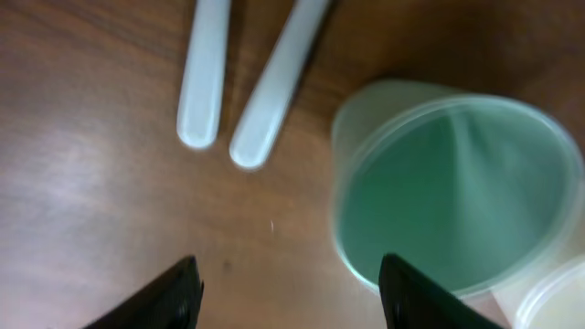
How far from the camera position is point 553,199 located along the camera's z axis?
0.312ft

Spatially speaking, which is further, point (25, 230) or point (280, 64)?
point (25, 230)

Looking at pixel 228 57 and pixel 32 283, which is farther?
pixel 32 283

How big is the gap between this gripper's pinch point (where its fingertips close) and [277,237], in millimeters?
110

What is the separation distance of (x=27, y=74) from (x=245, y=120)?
0.387ft

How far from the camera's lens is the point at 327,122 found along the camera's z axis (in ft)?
0.549

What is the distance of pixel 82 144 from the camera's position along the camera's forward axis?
0.174 metres

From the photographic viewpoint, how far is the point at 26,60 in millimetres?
154

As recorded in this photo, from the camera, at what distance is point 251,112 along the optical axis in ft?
0.528

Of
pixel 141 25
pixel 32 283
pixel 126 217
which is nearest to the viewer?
pixel 141 25

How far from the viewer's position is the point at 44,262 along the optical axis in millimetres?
216

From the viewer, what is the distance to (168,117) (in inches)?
6.56

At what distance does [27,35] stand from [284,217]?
17.0cm

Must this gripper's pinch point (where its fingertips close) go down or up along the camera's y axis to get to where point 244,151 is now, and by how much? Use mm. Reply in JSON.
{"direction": "up", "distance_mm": 42}

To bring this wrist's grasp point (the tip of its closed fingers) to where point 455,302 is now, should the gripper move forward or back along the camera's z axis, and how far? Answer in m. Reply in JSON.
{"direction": "back", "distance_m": 0.032}

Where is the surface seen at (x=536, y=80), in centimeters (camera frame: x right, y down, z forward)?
(12.9, -4.5, 15.6)

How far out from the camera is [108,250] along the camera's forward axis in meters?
0.211

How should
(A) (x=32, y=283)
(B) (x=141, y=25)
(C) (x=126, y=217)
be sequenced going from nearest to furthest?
(B) (x=141, y=25) < (C) (x=126, y=217) < (A) (x=32, y=283)

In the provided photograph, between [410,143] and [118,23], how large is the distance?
0.161 metres

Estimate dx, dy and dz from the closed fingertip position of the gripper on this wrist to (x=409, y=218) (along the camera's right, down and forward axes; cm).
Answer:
(5.4, -0.9, 4.0)

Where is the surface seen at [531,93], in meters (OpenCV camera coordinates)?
(0.129, -0.039, 0.159)

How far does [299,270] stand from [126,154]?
0.456ft

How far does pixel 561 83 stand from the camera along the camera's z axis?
15.7 centimetres

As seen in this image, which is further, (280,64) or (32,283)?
(32,283)

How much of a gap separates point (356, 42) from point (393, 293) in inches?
4.64

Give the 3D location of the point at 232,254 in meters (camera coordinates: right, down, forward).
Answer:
(-0.044, 0.063, 0.211)

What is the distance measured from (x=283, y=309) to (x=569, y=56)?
9.54 inches
